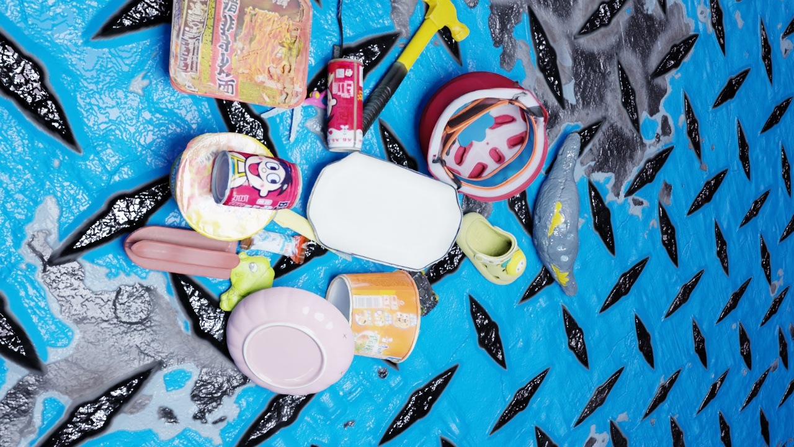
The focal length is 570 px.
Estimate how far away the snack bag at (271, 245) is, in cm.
86.3
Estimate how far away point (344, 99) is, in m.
0.833
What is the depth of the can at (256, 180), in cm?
69.9
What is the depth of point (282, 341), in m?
0.810
